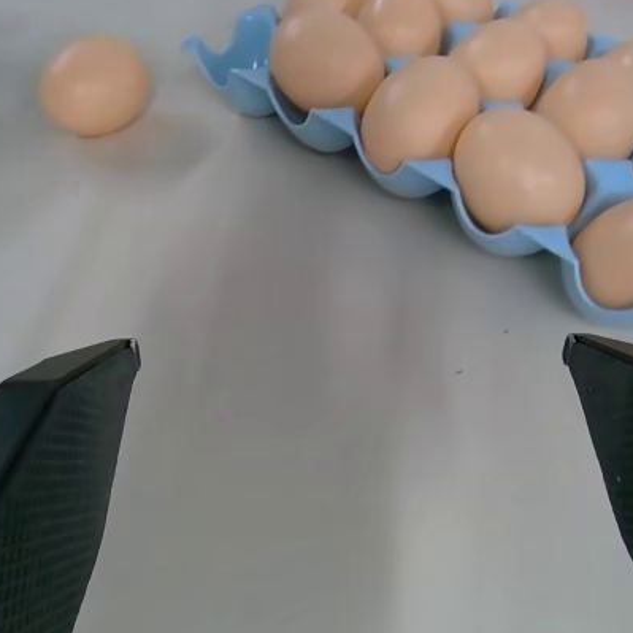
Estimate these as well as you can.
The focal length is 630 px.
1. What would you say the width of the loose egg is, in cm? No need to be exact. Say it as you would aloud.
five centimetres
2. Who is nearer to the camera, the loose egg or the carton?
the carton
